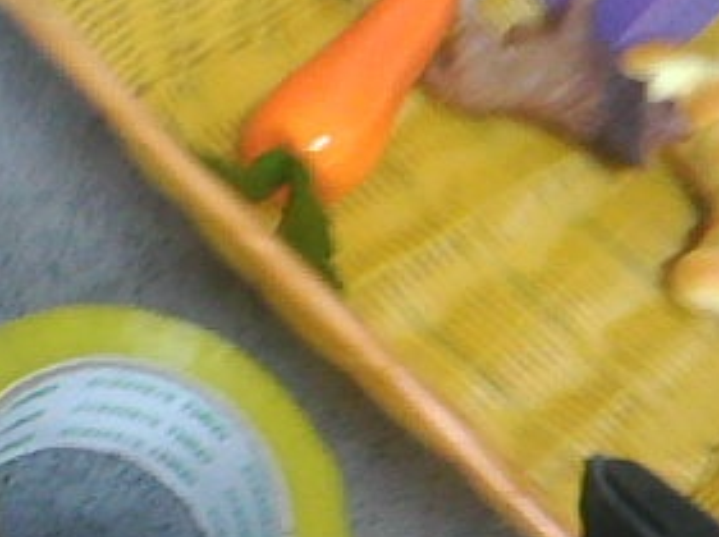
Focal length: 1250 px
**Pixel x=300, y=305 and pixel x=666, y=121: how much farther off is the second one? [cm] No need to be exact.**
15 cm

**Depth estimate for pixel x=359, y=530, please. [cm] No need to be exact.**
37 cm

**From where this photo was taken, how far away is pixel x=1, y=366? [cm] No need to be exact.**
30 cm

**depth of pixel x=362, y=369
[cm] No need to be exact.**
33 cm

**Tell me the distance from the viewpoint to pixel x=333, y=44. [cm] No need to be exact.**
41 cm

**Let me know whether pixel x=359, y=111 is farther from the camera than 17 cm.**
Yes

**I'm wondering how far pixel x=333, y=44 is from pixel x=300, y=305. [cm] No need to be exact.**
12 cm

